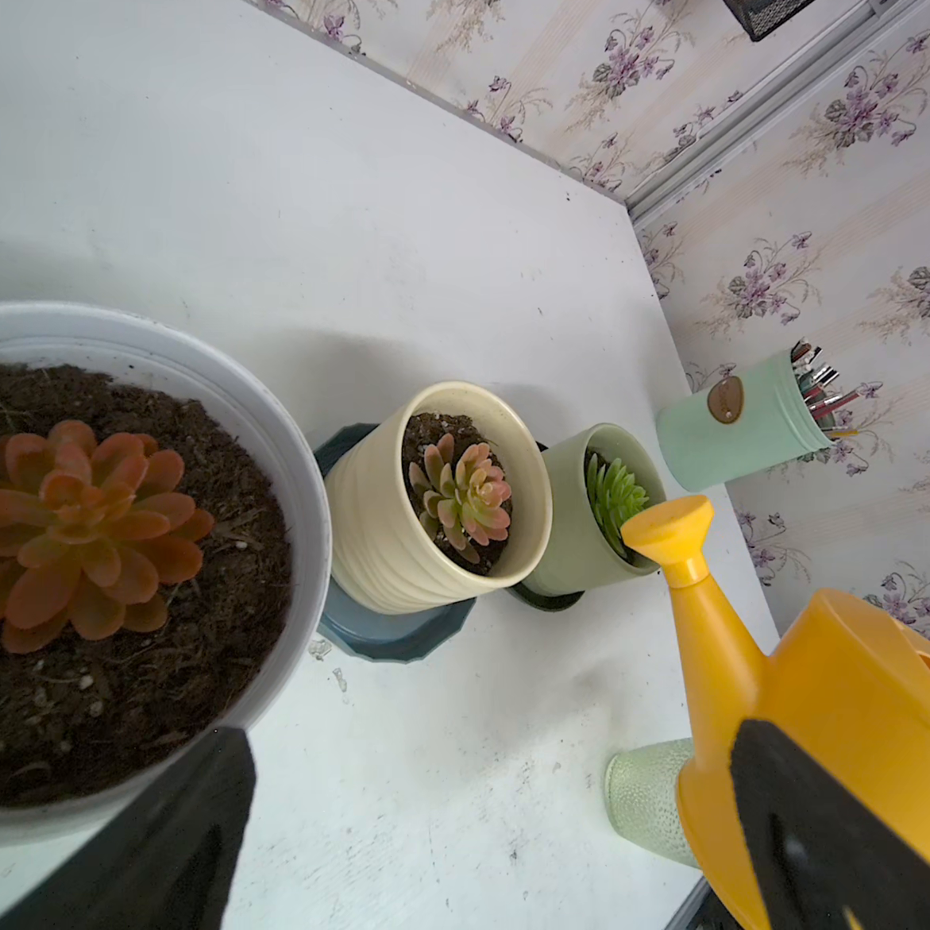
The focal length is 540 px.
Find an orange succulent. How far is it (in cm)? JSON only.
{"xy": [74, 530], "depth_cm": 14.4}
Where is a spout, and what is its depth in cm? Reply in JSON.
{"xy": [667, 530], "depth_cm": 23.6}
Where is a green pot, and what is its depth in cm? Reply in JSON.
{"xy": [582, 564], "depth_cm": 35.0}
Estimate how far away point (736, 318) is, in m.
0.797
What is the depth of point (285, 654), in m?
0.170
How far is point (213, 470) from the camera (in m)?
0.191
